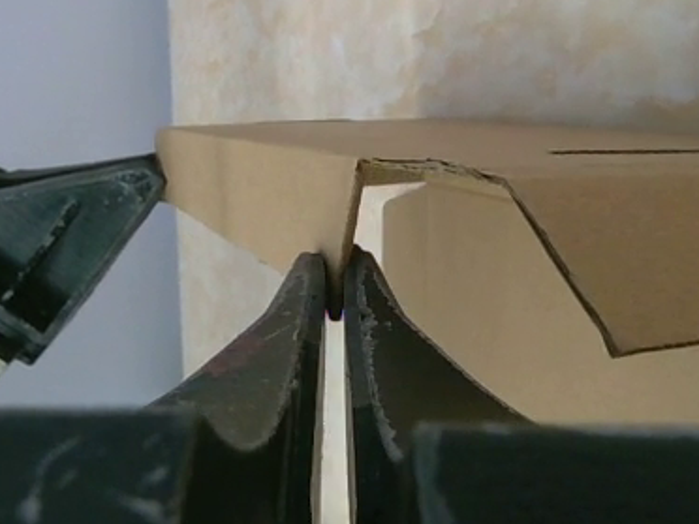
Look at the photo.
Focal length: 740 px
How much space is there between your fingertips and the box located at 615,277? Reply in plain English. Looks like 6.3 centimeters.
